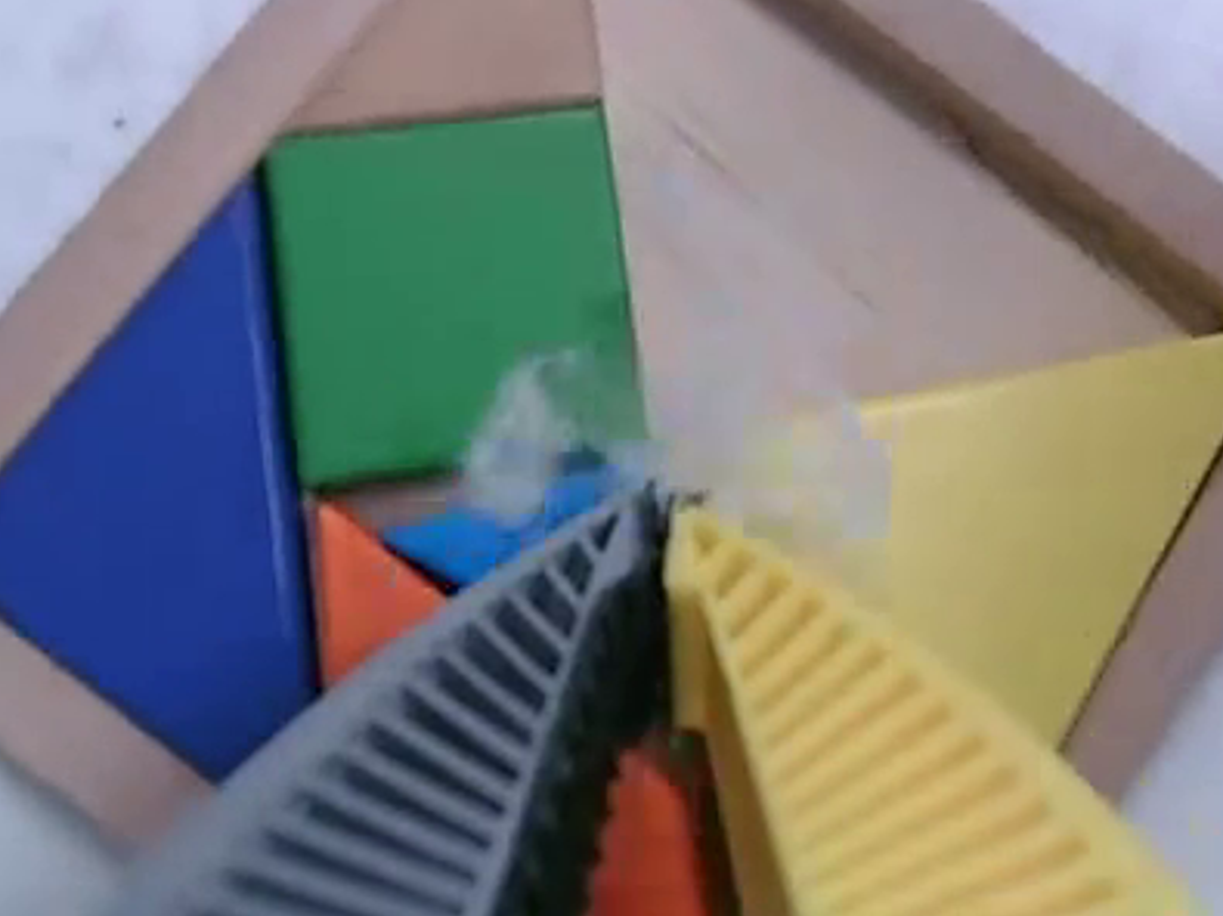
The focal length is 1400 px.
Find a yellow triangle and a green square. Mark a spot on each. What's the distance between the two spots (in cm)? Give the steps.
Yellow triangle: at (1041, 484), depth ≈ 14.1 cm
Green square: at (444, 252), depth ≈ 14.0 cm
Gap in the image plane ≈ 6.4 cm
Depth gap = 14.1 − 14.0 = 0.1 cm
Straight-line distance = √(gap in the image plane² + depth gap²) = √(6.4² + 0.1²) = 6.4 cm
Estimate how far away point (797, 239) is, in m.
0.147
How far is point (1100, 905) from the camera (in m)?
0.085
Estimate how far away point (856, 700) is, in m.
0.104
